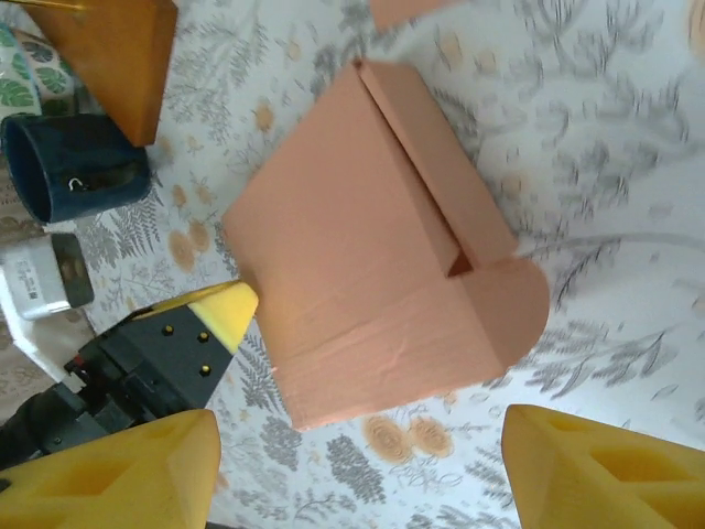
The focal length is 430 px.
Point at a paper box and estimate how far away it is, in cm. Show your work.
Location: (370, 239)
Edges: (328, 89), (432, 395)
Span in pixels = sqrt((432 - 328)^2 + (395 - 89)^2) = 323 px
Real span: about 13.8 cm
Distance from the camera = focal length * real span / span in pixels = 430 * 13.8 / 323 = 18.4 cm
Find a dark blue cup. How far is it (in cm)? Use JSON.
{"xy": [74, 165], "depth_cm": 33.4}
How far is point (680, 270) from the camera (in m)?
0.167
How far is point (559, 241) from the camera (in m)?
0.193
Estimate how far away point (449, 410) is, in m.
0.264
